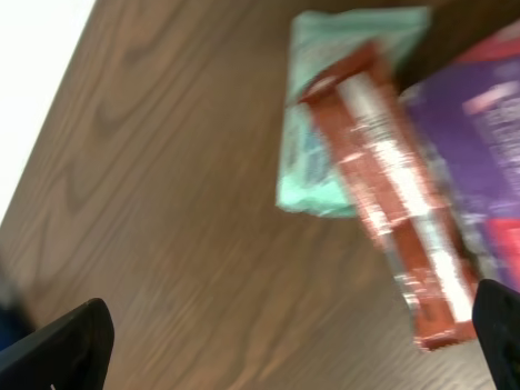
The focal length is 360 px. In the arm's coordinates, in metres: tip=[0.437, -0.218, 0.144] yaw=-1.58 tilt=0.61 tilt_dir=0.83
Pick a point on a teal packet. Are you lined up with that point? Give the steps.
Teal packet: at (327, 35)
Spot straight below the gripper: (377, 248)
Error right in the picture ≈ -0.033 m
Error up in the picture ≈ 0.121 m
Picture right, in the arm's axes = (cos(yaw), sin(yaw)) = (cos(-1.58), sin(-1.58)) = (-0.009, -1.000)
Picture up, in the arm's axes = (-sin(yaw), cos(yaw)) = (1.000, -0.009)
Move = error right · picture right + error up · picture up = -0.033 · (-0.009, -1.000) + 0.121 · (1.000, -0.009) = (0.121, 0.032) m
New position = tip + move = (0.437, -0.218) + (0.121, 0.032) = (0.558, -0.186) m
Length of the move = √(0.121² + 0.032²) = 0.125 m
Lined up (within 0.02 m)? 0.125 ≥ 0.02, so no
